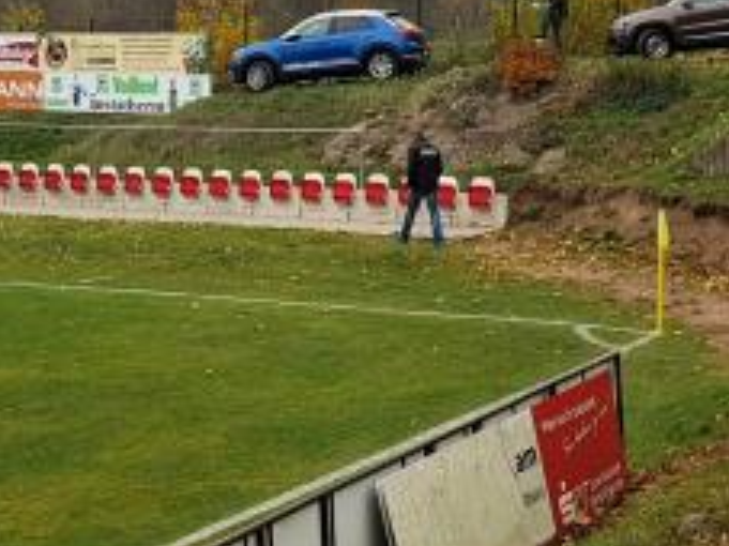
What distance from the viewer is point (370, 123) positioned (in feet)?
99.9

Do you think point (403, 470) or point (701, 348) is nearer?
point (403, 470)

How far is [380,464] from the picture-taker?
7.87m

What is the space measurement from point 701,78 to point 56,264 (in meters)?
11.6

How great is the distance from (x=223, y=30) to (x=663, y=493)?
3906 centimetres

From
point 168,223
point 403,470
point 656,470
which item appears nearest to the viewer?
point 403,470

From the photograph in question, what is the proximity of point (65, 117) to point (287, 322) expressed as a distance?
22.8 metres

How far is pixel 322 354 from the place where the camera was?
627 inches

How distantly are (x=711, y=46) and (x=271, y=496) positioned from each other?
68.9 ft

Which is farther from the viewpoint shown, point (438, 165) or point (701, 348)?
point (438, 165)

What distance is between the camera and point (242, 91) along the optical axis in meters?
35.3

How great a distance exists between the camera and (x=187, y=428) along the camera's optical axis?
12897mm

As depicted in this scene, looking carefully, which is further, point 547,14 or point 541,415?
point 547,14

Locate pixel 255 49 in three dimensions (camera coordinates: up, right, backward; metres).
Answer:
(5.03, -2.45, -34.79)

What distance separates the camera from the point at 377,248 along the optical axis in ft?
76.8

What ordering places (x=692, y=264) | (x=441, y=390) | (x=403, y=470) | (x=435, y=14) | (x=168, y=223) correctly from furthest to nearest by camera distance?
(x=435, y=14), (x=168, y=223), (x=692, y=264), (x=441, y=390), (x=403, y=470)

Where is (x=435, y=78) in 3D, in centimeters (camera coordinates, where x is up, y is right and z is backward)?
(394, 143, -3112)

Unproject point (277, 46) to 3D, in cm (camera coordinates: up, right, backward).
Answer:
(506, -193, -3450)

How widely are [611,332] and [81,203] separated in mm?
15684

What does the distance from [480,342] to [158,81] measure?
22.4 metres

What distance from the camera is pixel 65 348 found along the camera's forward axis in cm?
1686

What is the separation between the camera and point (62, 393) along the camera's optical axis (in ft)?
47.7

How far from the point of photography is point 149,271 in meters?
23.3
